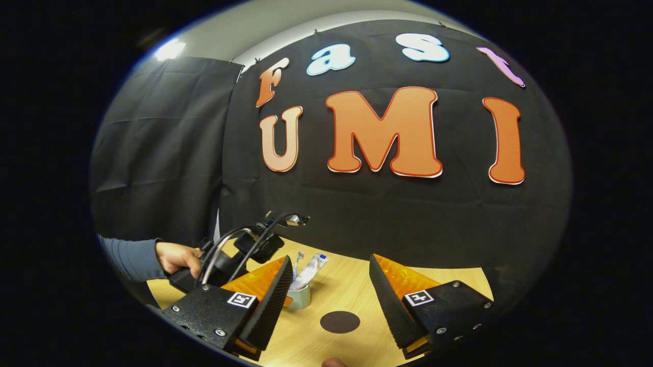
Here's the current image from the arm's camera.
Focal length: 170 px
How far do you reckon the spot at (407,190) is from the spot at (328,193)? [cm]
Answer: 27.0 cm
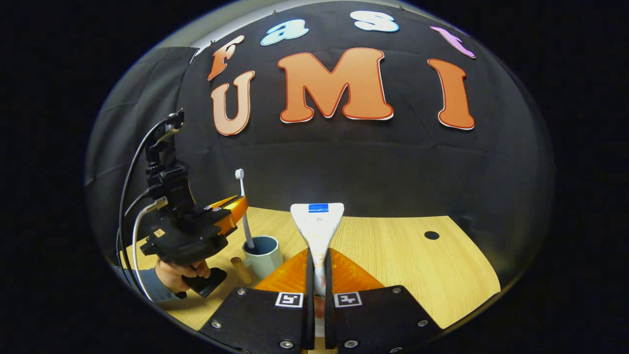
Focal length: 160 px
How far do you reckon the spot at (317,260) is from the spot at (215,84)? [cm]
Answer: 89.9 cm
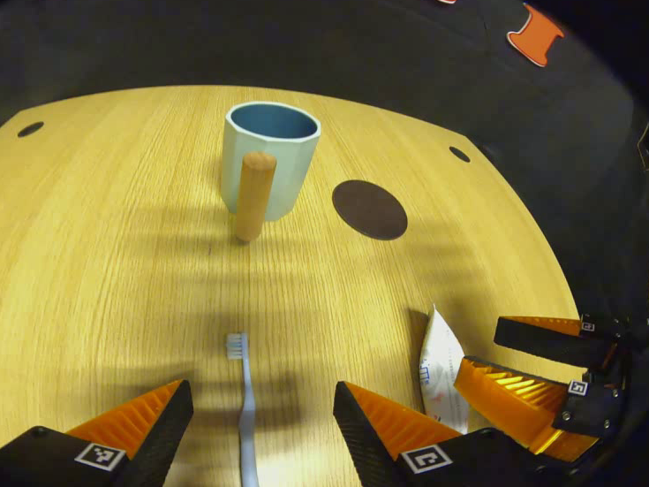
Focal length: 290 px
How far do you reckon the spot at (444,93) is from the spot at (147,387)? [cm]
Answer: 75.1 cm
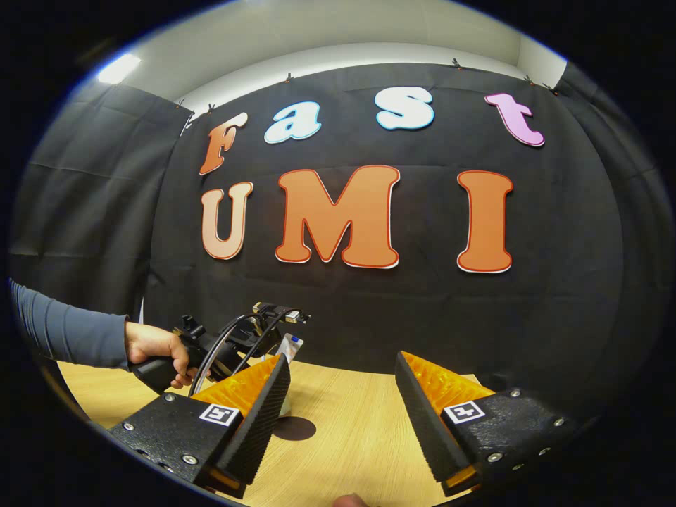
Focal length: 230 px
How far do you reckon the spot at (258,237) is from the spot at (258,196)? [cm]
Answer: 15.6 cm
